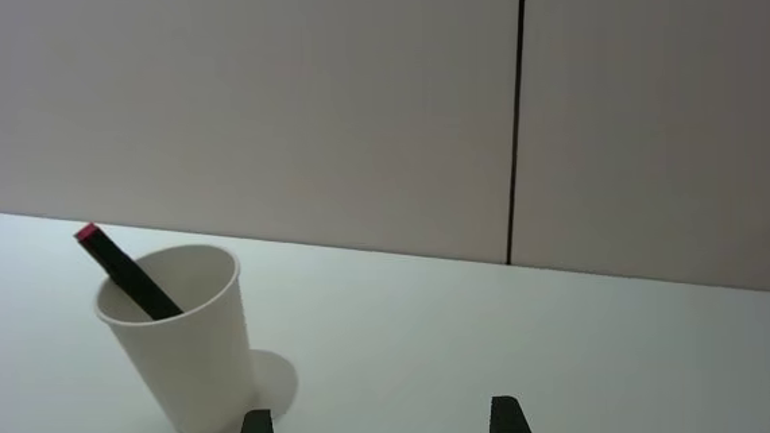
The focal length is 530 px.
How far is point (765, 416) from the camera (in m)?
0.342
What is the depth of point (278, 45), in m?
0.458
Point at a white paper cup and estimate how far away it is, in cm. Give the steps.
Position in the image: (190, 356)
Edge pixels: (139, 371), (240, 302)
Size in pixels = sqrt((240 - 139)^2 + (371 - 302)^2) = 122 px
Real size: about 7.5 cm
Depth = focal length * real size / size in pixels = 530 * 7.5 / 122 = 32.6 cm
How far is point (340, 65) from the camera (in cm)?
45.0
